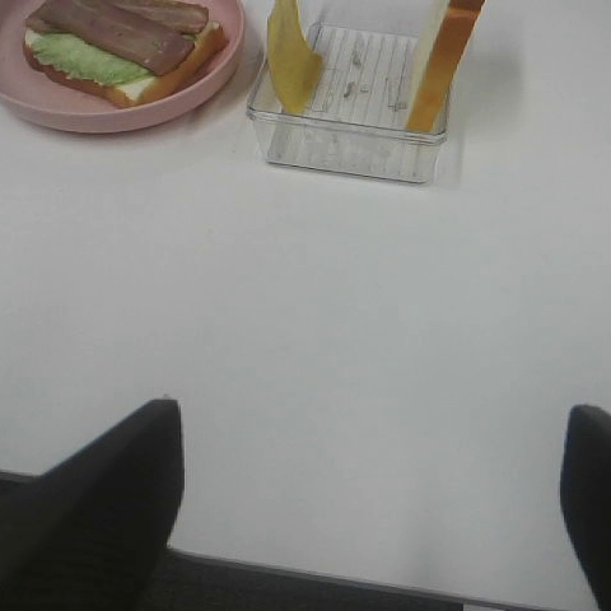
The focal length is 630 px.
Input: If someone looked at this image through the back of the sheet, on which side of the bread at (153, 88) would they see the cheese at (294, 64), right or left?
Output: left
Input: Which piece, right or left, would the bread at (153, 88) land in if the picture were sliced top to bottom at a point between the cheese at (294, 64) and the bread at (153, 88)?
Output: left
